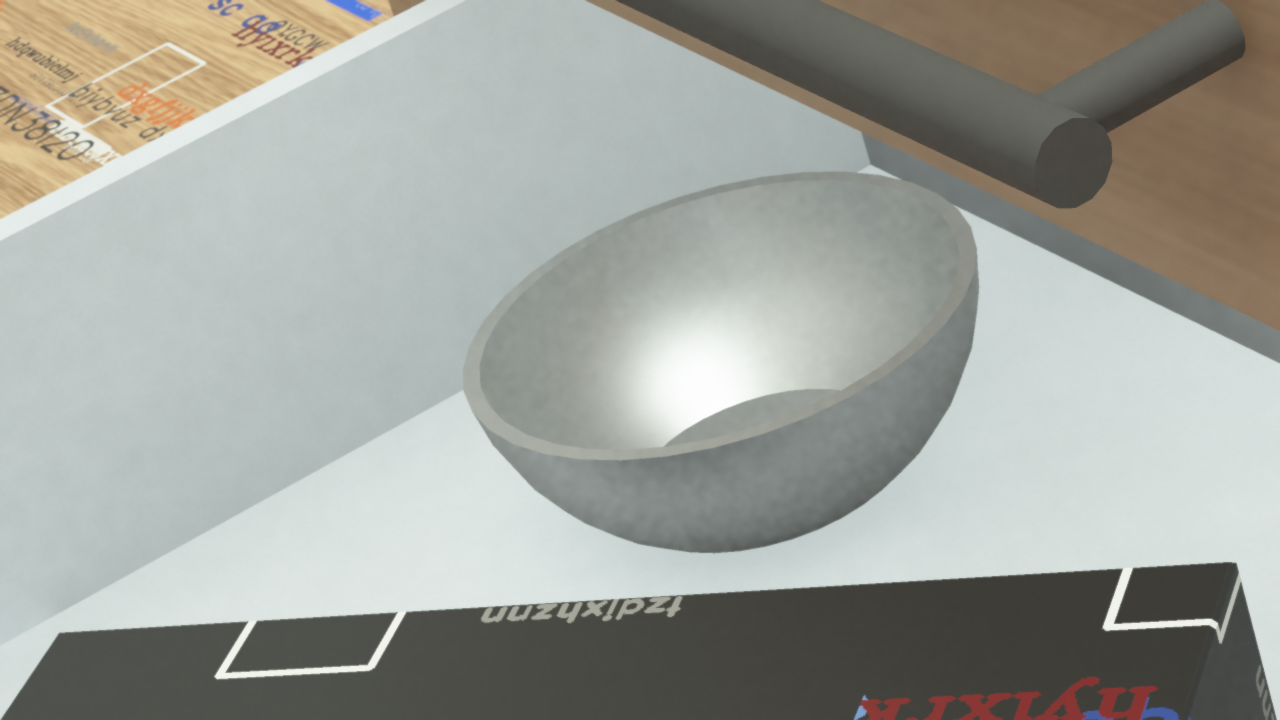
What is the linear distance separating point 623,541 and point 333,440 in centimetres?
7.7

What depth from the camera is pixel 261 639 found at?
657mm

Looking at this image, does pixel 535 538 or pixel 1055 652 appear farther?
pixel 535 538

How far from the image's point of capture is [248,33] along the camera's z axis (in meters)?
1.538

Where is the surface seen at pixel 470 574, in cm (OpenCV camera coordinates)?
(-2.9, 3.7, 73.1)

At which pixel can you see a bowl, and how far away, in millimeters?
[731, 357], 751 millimeters

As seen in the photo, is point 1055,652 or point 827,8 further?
point 1055,652

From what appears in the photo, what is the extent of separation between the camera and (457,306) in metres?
0.783

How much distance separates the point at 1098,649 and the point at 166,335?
0.742 ft

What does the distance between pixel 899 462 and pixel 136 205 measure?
0.482ft

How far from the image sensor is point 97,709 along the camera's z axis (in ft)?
2.141

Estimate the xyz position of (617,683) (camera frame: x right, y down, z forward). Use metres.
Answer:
(-0.003, 0.048, 0.617)

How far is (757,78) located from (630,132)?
16.5 centimetres

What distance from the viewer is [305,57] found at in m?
1.505

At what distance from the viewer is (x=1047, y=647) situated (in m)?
0.594

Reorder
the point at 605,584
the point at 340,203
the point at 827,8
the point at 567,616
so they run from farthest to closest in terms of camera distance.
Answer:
the point at 340,203 → the point at 605,584 → the point at 567,616 → the point at 827,8

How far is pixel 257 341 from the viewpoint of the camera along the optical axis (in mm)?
764

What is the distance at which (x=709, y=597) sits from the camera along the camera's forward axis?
0.630 m
